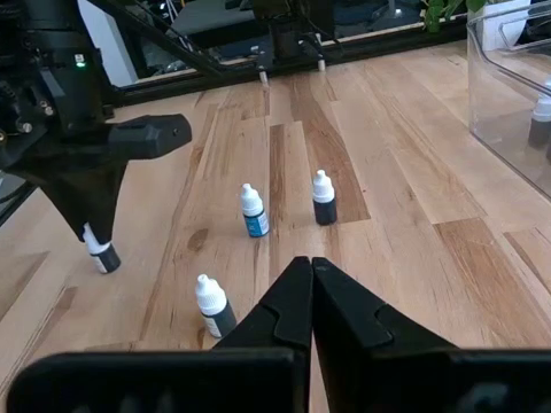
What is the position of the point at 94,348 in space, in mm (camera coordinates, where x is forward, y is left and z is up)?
(261, 127, -100)

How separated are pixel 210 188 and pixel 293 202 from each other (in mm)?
102

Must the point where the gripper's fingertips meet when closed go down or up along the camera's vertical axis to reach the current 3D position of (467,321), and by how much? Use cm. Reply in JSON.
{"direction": "down", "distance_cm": 5.1}

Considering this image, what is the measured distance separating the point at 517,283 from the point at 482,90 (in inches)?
7.98

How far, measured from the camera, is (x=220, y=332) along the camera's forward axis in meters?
0.244

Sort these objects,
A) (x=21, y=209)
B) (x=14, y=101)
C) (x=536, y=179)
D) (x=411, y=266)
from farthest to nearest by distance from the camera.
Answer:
(x=21, y=209)
(x=536, y=179)
(x=411, y=266)
(x=14, y=101)

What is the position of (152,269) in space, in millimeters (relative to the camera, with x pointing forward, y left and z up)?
(320, 105, -53)

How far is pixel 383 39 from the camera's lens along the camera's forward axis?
693 mm

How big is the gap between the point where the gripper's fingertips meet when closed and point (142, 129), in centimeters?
17.0

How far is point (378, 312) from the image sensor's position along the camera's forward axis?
0.071 metres

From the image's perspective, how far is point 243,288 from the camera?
0.923 feet

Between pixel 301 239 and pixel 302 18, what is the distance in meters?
0.495

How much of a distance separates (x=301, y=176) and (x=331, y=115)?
152 millimetres

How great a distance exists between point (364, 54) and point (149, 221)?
1.664ft

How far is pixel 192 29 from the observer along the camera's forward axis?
0.934m

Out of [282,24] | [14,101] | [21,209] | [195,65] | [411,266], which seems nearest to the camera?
[14,101]

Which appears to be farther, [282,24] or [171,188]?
[282,24]

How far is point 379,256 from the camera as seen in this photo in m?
0.282

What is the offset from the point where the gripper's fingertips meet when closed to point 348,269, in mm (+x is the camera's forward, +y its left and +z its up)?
(169, -44, -27)

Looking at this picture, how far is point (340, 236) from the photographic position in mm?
308

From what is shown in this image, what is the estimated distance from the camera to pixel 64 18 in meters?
0.234

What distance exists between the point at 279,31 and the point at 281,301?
66.4 centimetres

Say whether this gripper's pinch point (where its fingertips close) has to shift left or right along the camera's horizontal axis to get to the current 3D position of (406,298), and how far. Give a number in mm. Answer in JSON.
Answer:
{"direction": "right", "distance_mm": 77}

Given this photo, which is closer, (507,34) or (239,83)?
(507,34)

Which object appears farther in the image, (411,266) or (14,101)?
(411,266)

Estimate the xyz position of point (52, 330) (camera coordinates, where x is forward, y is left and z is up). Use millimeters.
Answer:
(281, 170, -95)

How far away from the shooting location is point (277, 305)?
0.074m
